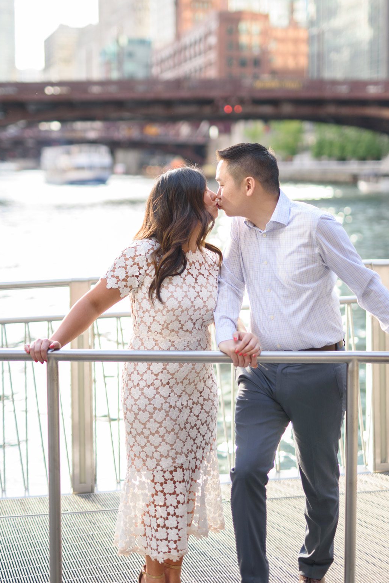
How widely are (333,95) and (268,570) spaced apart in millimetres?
44266

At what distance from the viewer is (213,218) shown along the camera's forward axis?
2940 millimetres

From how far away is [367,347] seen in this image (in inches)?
182

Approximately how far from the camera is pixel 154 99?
143 feet

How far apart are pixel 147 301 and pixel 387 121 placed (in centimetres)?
4850

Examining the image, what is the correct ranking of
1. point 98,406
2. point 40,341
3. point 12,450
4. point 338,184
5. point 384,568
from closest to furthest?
point 40,341 → point 384,568 → point 12,450 → point 98,406 → point 338,184

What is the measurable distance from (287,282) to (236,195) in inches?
14.0

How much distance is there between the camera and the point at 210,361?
266 centimetres

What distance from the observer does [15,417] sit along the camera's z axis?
16.2 ft

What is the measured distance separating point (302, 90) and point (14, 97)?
49.9ft

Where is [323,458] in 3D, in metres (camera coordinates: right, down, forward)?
(0.46, 0.59, 2.92)

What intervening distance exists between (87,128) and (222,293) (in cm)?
7479

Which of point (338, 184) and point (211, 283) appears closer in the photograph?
point (211, 283)

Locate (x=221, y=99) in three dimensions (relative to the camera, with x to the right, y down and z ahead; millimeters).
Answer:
(1429, -10315, 44572)

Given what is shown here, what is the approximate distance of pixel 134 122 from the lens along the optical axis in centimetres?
5134

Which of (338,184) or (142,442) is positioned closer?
(142,442)

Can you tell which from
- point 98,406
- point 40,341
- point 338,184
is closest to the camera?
point 40,341

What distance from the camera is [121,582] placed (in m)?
3.39

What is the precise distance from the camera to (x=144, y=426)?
284 centimetres

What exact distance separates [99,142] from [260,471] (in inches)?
2705

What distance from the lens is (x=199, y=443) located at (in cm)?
292

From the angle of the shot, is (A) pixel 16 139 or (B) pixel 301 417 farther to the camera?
(A) pixel 16 139

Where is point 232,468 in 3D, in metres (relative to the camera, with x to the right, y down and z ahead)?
(0.13, 0.61, 2.85)
